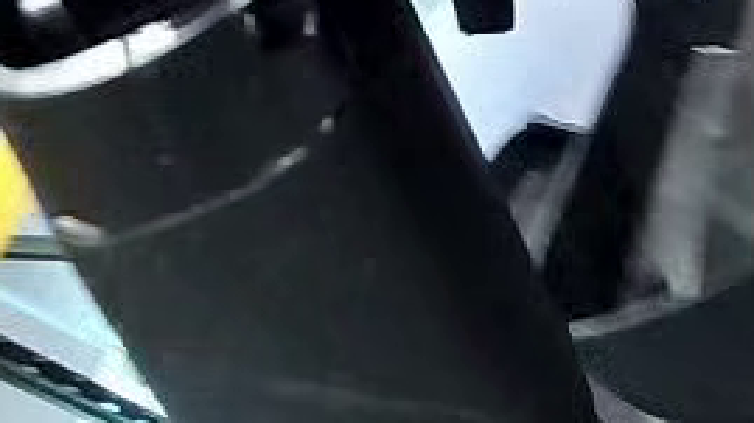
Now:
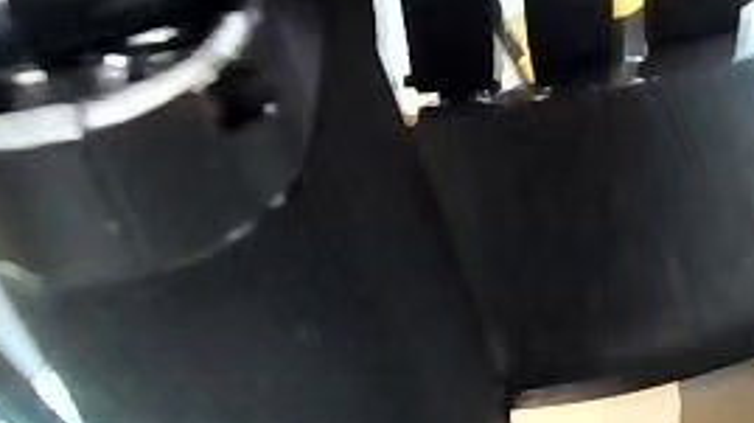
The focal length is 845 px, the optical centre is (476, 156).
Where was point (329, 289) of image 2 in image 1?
moved
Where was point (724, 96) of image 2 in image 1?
moved
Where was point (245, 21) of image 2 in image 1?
moved
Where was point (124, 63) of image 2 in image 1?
moved
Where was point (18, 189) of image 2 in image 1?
on the gripper
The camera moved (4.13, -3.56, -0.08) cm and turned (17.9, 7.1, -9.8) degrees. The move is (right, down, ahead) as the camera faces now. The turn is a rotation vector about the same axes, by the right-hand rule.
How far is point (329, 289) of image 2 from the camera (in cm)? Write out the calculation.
In image 1: it moved, so can't triangulate
Depth by eye ≈ 7.3 cm
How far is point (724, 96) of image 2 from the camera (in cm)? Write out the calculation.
In image 1: it moved, so can't triangulate
Depth by eye ≈ 9.7 cm
